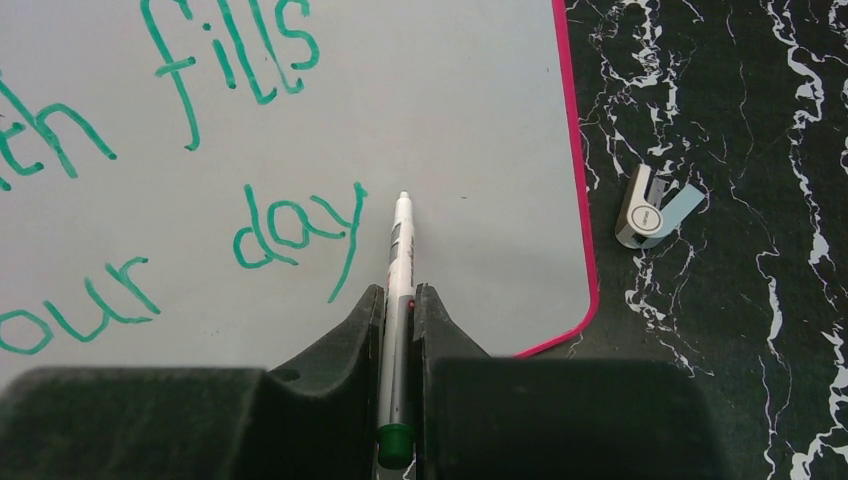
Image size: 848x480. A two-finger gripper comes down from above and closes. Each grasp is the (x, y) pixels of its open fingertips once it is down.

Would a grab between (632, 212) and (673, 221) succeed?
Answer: No

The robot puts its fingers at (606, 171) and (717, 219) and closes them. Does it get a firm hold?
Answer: Yes

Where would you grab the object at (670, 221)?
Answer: [[608, 188], [682, 241]]

